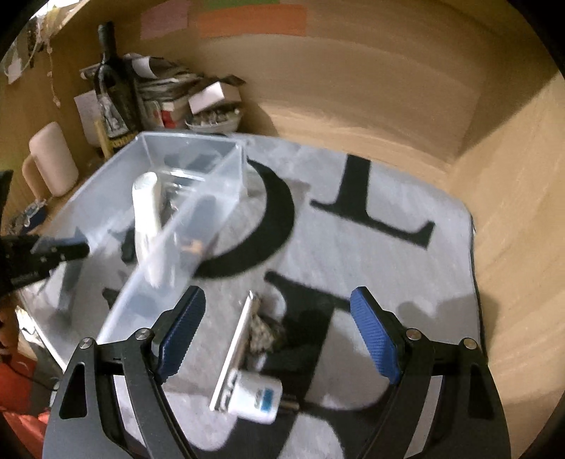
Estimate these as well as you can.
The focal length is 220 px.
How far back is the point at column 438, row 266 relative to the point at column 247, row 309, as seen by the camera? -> 41 mm
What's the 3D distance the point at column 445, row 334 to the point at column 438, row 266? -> 85 mm
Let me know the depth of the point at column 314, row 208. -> 261 mm
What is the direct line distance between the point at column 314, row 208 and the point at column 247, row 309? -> 149 mm
